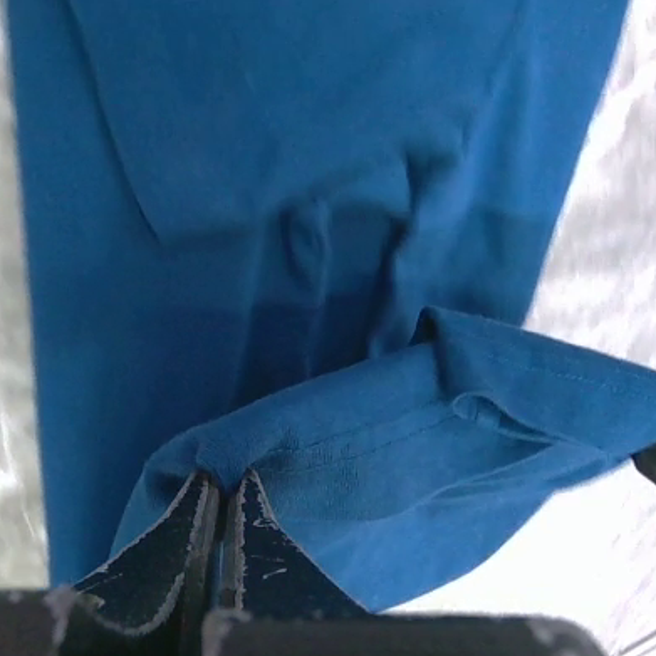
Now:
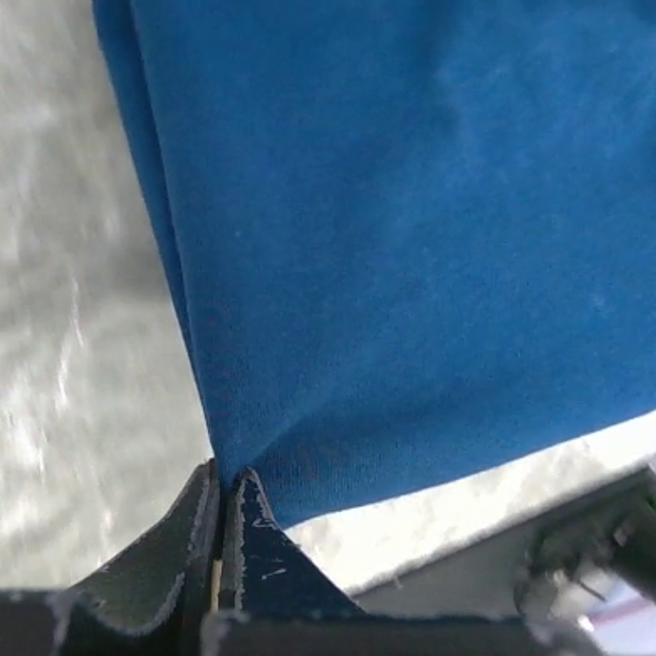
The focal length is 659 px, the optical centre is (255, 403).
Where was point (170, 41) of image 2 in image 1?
hidden
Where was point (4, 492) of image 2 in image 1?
out of view
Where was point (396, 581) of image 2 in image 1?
out of view
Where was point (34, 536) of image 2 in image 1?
out of view
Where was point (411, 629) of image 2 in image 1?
on the gripper
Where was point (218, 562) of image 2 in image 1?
on the gripper
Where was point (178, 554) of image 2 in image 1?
on the gripper
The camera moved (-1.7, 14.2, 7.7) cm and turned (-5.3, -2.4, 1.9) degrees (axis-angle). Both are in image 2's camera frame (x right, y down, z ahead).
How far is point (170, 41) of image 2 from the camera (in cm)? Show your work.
In image 1: hidden, so can't triangulate
Depth by eye ≈ 17.3 cm
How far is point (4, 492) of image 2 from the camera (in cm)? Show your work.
In image 1: out of view, so can't triangulate
Depth by eye ≈ 22.2 cm
